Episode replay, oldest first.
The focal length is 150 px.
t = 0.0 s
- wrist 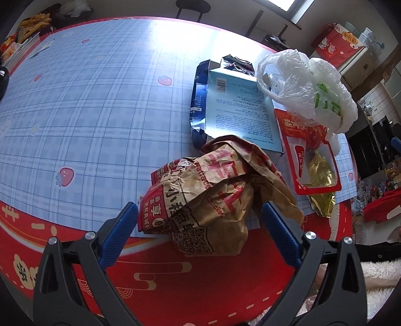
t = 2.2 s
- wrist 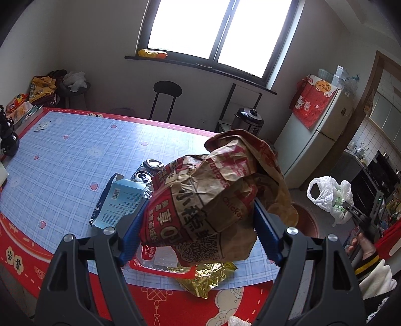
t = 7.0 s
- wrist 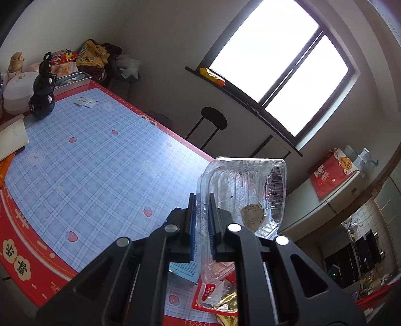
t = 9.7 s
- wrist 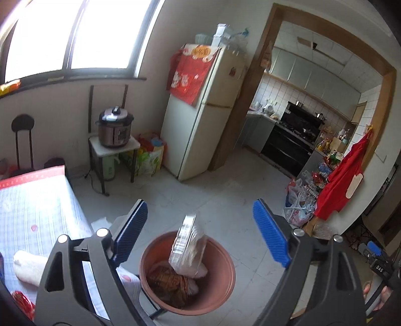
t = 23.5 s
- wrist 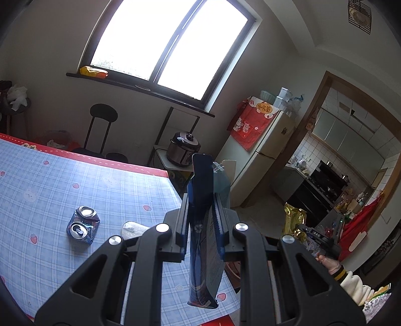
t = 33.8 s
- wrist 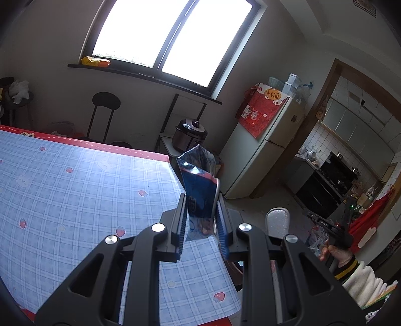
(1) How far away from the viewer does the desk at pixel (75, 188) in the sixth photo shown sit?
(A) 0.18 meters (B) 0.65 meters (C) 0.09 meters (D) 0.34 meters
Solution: (D)
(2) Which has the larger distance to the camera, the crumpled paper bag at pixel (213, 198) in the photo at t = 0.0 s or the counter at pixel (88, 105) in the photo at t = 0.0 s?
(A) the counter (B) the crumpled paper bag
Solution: (A)
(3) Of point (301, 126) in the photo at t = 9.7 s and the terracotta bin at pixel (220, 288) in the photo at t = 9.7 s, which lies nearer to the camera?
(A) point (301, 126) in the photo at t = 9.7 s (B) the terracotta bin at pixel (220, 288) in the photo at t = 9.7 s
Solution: (B)
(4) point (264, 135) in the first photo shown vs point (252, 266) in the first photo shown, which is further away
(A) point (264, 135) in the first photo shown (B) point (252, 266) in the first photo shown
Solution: (A)
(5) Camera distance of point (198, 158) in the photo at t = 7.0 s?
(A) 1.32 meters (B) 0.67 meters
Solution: (B)
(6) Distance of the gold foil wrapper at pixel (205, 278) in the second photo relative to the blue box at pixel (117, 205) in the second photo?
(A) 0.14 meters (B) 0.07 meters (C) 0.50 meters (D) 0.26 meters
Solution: (D)
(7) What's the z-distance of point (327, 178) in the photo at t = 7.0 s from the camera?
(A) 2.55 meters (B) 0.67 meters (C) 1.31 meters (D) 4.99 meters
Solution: (C)
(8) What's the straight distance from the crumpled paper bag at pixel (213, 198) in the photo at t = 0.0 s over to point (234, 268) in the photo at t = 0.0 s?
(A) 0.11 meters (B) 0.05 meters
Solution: (A)
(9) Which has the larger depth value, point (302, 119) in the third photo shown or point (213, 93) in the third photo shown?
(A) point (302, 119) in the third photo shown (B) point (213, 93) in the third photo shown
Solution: (A)
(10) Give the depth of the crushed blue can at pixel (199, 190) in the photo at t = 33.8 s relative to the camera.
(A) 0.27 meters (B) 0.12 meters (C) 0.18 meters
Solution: (B)
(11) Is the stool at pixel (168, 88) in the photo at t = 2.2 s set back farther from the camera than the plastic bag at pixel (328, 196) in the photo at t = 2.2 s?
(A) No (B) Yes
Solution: (B)
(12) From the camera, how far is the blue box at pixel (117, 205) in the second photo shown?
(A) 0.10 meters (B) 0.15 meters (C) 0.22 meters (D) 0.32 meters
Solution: (D)
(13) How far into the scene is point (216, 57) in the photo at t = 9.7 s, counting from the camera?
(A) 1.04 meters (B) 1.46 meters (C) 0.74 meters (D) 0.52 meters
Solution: (A)
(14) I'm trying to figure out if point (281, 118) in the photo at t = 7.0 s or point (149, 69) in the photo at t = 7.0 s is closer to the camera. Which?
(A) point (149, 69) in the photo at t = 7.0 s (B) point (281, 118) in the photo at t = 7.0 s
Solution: (A)
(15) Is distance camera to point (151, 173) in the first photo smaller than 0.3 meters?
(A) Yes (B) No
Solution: (A)
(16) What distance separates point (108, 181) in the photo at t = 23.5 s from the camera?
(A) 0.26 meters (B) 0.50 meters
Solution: (B)
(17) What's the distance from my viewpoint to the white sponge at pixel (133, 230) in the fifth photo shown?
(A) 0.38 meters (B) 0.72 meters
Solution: (A)
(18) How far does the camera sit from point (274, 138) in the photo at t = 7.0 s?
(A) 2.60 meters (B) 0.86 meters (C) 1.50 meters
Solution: (C)
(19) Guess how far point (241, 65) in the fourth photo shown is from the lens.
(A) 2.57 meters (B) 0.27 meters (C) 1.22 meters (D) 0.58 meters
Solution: (C)
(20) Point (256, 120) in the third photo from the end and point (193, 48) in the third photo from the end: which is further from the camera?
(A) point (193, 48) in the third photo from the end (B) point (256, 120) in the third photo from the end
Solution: (B)
